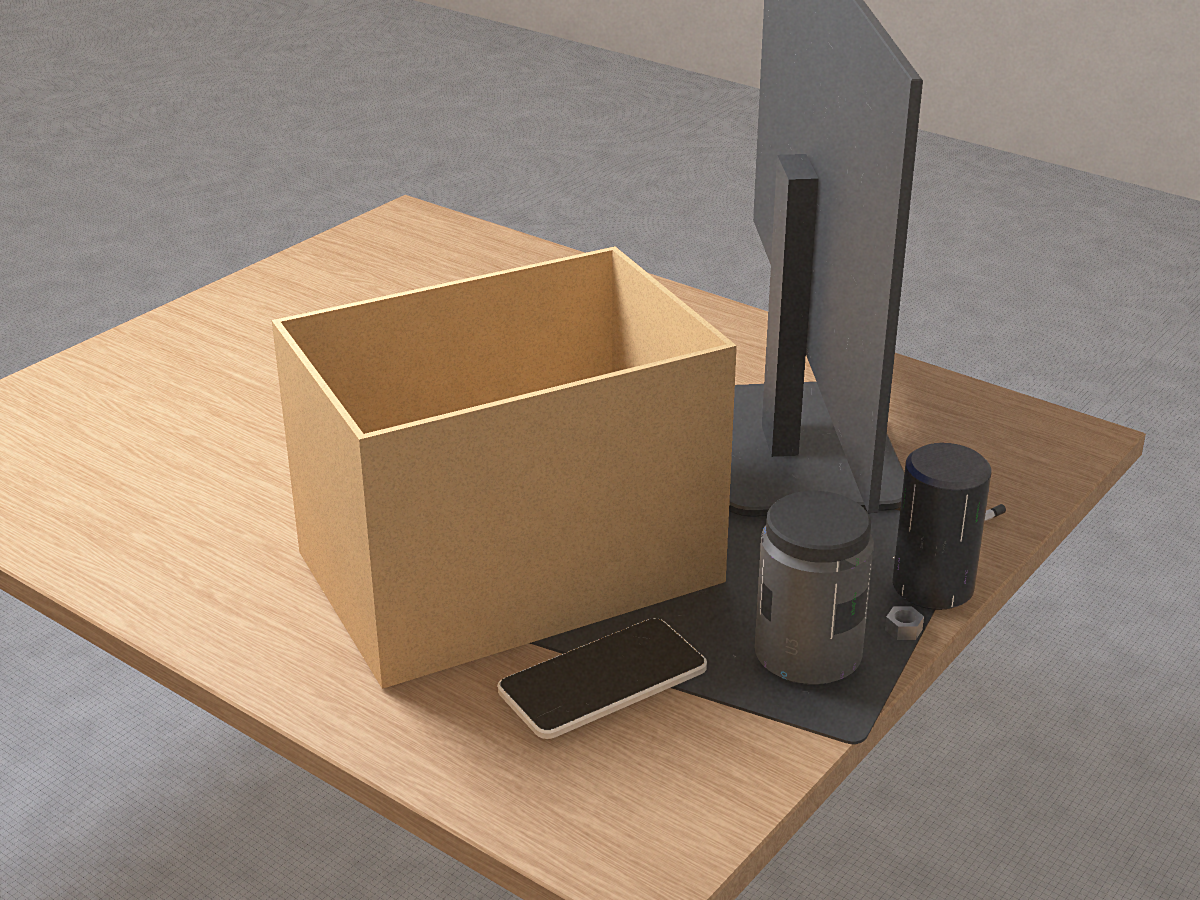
range to the jar at (x=813, y=587) (metres) = 1.19
depth at the phone at (x=601, y=677) (metres) = 1.24
the nut at (x=904, y=623) to the phone at (x=601, y=677) straight line (metres) = 0.24
